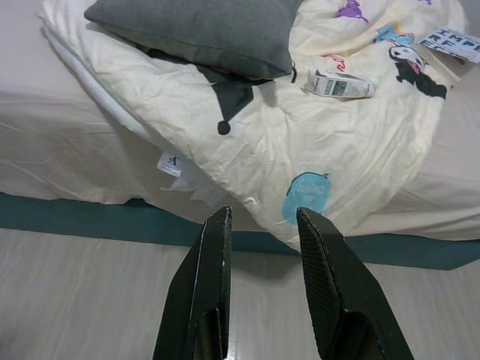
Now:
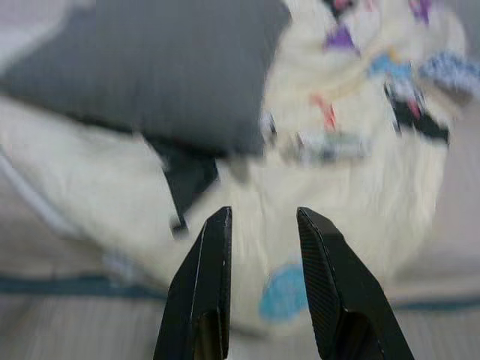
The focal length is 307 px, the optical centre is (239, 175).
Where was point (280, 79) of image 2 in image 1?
[301, 38]
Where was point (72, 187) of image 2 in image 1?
[144, 94]
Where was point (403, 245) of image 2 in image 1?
[402, 168]
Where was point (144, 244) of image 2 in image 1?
[196, 141]
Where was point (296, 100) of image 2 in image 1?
[314, 53]
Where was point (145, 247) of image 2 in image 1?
[197, 145]
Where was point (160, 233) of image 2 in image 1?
[209, 134]
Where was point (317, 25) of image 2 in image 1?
[332, 0]
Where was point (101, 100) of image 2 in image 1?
[168, 31]
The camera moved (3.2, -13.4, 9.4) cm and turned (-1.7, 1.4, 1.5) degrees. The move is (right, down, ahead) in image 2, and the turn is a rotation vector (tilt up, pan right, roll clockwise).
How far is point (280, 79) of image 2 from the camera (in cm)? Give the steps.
In image 1: (301, 38)
Lens distortion: small
Corrected for the turn = (301, 38) rotated by (1.7, -1.4, -1.5) degrees = (290, 26)
Parallax in y = 26 - 79 = -53 px
Pixels from centre = 26 - 175 = -149 px
Depth = (focal length * move down - pixels from centre * move ahead) / parallax = (307 * (-13.4) - (-149) * 9.4) / (-53) = (-4113.8 - (-1400.6)) / (-53) = -2713.2 / (-53) = 51.2 cm
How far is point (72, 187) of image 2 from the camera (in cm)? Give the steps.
In image 1: (144, 94)
Lens distortion: small
Corrected for the turn = (144, 94) rotated by (1.7, -1.4, -1.5) degrees = (133, 86)
Parallax in y = 86 - 187 = -101 px
Pixels from centre = 86 - 175 = -89 px
Depth = (focal length * move down - pixels from centre * move ahead) / parallax = (307 * (-13.4) - (-89) * 9.4) / (-101) = (-4113.8 - (-836.6)) / (-101) = -3277.2 / (-101) = 32.4 cm
